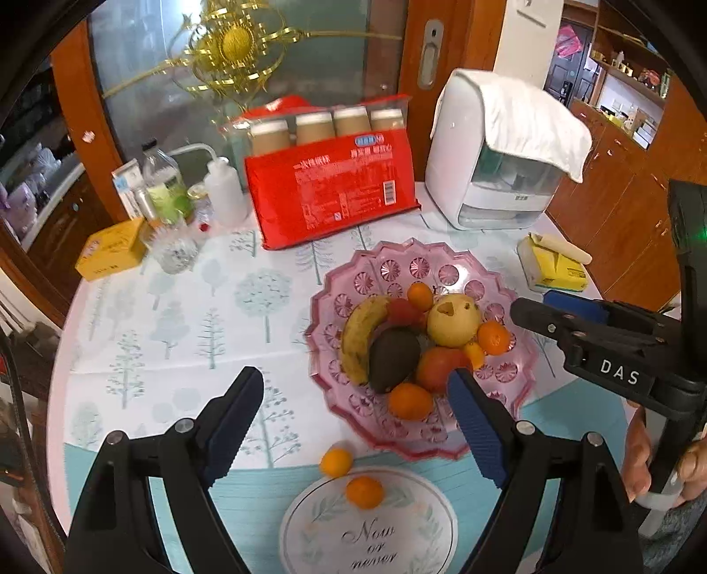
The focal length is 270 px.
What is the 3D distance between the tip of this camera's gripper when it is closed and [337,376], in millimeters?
151

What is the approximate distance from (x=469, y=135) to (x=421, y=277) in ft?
0.763

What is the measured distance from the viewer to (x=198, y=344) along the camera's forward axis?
0.335 meters

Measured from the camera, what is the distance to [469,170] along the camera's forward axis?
0.365 m

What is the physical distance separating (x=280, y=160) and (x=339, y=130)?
0.109 m

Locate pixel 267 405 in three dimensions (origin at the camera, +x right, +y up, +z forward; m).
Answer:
(-0.101, -0.128, 0.299)

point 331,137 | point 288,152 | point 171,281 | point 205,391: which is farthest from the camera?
point 171,281

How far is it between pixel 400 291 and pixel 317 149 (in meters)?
0.236

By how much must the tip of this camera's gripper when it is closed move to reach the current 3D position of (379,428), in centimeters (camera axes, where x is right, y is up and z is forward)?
(2.7, -8.9, 11.0)

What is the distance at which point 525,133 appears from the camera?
28.5 cm

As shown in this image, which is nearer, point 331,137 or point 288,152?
point 288,152

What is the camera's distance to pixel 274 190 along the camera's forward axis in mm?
353

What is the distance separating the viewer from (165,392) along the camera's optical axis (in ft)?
0.954

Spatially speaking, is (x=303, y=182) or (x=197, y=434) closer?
(x=197, y=434)

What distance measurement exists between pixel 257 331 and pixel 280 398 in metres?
0.097

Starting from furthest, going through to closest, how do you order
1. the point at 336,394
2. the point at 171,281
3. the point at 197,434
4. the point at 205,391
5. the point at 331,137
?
the point at 171,281 → the point at 331,137 → the point at 205,391 → the point at 336,394 → the point at 197,434

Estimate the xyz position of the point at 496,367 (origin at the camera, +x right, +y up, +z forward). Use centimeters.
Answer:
(18.1, -8.5, 30.0)

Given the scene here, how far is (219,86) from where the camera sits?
0.339m

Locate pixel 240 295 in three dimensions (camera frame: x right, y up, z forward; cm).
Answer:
(-16.6, 0.6, 38.3)

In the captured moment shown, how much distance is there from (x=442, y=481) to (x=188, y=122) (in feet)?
2.369

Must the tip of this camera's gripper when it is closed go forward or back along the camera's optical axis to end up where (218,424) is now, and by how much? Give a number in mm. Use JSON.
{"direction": "back", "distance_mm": 56}

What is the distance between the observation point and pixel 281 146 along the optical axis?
0.331 meters

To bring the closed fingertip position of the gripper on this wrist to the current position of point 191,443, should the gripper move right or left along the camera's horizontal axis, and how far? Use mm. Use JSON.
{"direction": "left", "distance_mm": 50}

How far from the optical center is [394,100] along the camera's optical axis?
0.370 metres

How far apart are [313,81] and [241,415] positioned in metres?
0.540

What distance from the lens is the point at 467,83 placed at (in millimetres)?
279

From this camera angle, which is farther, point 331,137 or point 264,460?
point 331,137
